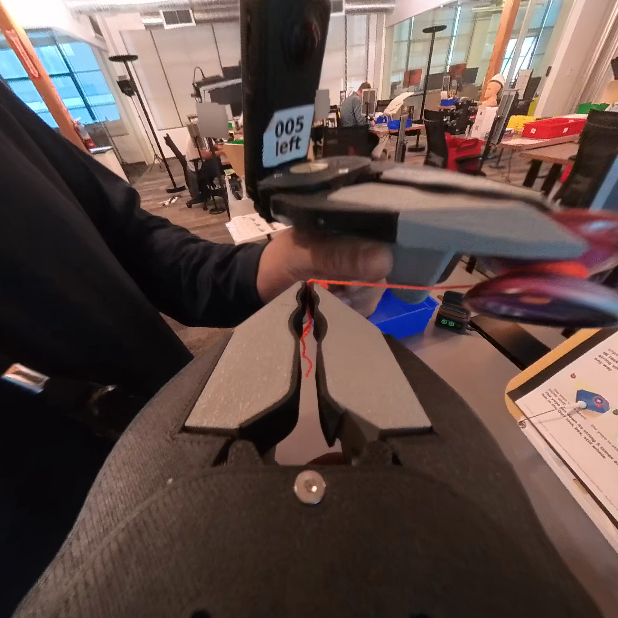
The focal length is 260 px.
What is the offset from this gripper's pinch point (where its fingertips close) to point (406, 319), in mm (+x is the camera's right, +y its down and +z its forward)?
(239, 40, 482)

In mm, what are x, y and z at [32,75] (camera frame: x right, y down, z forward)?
(-3640, -3076, 3420)

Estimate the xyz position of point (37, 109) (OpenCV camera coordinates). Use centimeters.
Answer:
(-449.0, -329.8, 428.8)

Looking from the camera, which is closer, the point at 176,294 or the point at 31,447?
the point at 31,447

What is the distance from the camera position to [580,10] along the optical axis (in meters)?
4.44

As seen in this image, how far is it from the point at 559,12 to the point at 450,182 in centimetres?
814.7

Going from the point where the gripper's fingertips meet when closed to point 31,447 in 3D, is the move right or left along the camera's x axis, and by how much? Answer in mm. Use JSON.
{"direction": "left", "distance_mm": 189}

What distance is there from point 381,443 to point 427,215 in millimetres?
89

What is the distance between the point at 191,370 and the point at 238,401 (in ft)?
0.07

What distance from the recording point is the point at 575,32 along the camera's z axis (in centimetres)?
462.3

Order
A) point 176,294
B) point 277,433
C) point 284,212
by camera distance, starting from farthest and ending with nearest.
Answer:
point 176,294
point 284,212
point 277,433

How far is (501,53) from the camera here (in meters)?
4.63

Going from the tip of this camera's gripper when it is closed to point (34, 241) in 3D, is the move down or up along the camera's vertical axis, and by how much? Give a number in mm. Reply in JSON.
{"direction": "up", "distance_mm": 35}

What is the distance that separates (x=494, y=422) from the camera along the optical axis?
51.2 cm

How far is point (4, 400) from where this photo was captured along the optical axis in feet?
0.53

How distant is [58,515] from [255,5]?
331 millimetres

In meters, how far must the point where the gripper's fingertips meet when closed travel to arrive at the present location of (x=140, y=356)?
0.21

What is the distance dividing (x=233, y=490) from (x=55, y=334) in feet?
0.75

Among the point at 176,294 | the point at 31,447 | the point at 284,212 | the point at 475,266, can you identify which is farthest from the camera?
the point at 475,266

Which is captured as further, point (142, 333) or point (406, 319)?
point (406, 319)

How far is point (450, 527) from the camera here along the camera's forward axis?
4.5 centimetres

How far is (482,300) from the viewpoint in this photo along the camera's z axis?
0.12m

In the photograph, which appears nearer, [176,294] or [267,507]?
[267,507]

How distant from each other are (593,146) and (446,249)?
255.0 centimetres

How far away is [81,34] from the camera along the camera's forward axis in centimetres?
436.4

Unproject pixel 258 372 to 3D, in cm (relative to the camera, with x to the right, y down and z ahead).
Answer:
(-1.5, 1.9, 7.9)

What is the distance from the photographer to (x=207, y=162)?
3.60 m
